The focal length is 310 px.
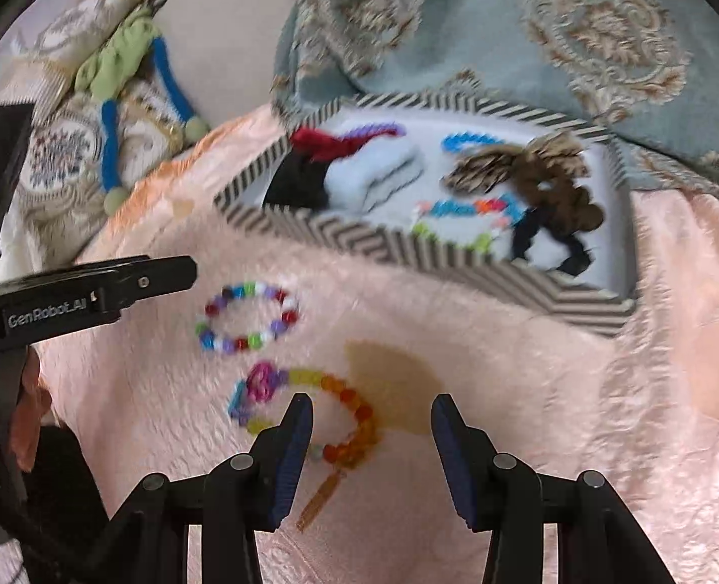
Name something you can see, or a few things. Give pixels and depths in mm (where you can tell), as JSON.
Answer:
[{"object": "multicoloured bead bracelet", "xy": [246, 317]}, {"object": "teal patterned blanket", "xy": [515, 32]}, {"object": "striped box", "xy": [365, 239], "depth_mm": 190}]

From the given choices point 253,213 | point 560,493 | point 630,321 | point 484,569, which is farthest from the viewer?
point 253,213

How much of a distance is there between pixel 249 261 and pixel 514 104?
0.987 feet

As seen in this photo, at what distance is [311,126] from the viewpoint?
332 mm

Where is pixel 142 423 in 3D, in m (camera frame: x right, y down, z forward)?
(-0.151, 0.086, 0.161)

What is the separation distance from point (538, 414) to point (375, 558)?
10.0 cm

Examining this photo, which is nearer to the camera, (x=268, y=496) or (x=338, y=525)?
(x=268, y=496)

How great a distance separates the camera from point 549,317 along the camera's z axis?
15.0 cm

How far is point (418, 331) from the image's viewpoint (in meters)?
0.17

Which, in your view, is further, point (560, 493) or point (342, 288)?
point (342, 288)

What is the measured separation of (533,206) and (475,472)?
19.0 cm

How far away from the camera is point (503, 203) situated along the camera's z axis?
20.8cm

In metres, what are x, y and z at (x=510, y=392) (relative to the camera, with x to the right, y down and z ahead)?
(0.073, 0.047, 0.132)

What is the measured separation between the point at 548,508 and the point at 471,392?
0.09 m

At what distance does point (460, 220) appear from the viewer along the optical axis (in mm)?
210

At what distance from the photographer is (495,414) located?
0.13 m

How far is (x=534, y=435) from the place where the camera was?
115mm

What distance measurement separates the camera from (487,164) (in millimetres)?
205
